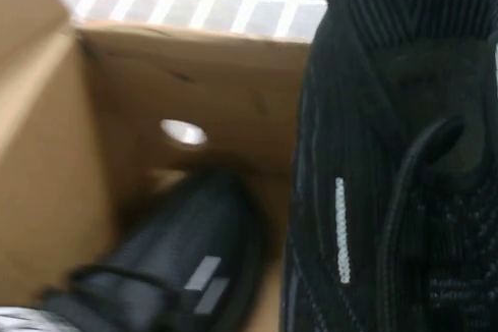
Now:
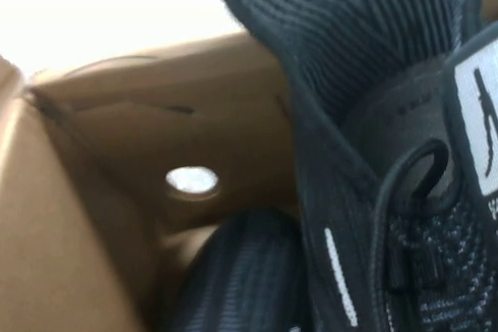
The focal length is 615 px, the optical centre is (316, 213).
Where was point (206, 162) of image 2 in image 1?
[195, 121]
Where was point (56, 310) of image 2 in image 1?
[53, 192]
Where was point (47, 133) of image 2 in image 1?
[83, 67]
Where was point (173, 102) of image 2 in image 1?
[178, 71]
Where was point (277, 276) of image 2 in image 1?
[215, 218]
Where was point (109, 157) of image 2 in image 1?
[124, 96]
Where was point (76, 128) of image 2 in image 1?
[105, 69]
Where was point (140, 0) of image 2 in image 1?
out of view
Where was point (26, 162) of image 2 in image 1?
[62, 84]
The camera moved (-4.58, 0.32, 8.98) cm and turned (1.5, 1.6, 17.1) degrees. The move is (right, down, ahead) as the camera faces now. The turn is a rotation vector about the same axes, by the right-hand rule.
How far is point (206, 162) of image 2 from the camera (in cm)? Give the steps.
Match in image 1: (195, 121)
Lens distortion: small
Corrected for the turn = (195, 121) rotated by (-1.5, -1.6, -17.1) degrees = (158, 179)
Disparity in x = 158 − 206 = -48 px
Pixels from centre = 158 − 316 = -158 px
Depth = (focal length × move right − pixels from centre × move ahead) ÷ disparity = (615 × (-4.58) − (-158) × 8.98) ÷ (-48) = (-2816.7 − (-1418.84)) ÷ (-48) = -1397.86 ÷ (-48) = 29.1 cm
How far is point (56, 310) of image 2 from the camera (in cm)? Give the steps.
Match in image 1: (53, 192)
Lens distortion: small
Corrected for the turn = (53, 192) rotated by (-1.5, -1.6, -17.1) degrees = (40, 290)
Disparity in y = 290 − 310 = -20 px
Pixels from centre = 290 − 213 = 77 px
Depth = (focal length × move down − pixels from centre × move ahead) ÷ disparity = (615 × 0.32 − 77 × 8.98) ÷ (-20) = (196.8 − 691.46) ÷ (-20) = -494.66 ÷ (-20) = 24.7 cm
